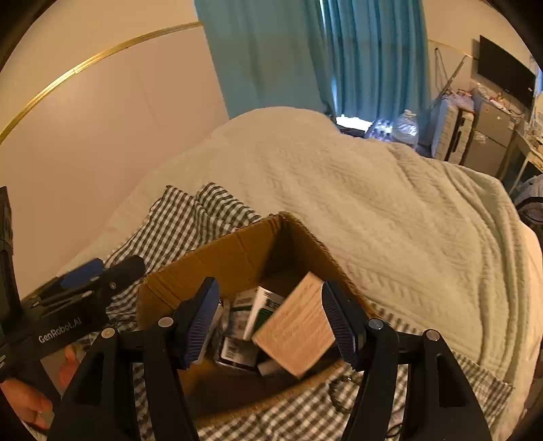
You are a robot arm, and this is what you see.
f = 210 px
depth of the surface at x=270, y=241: 33.6cm.
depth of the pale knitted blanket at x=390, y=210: 43.2cm.
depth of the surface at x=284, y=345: 21.1cm.
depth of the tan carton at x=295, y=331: 21.1cm.
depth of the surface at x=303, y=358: 20.4cm.
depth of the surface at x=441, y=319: 25.3cm.
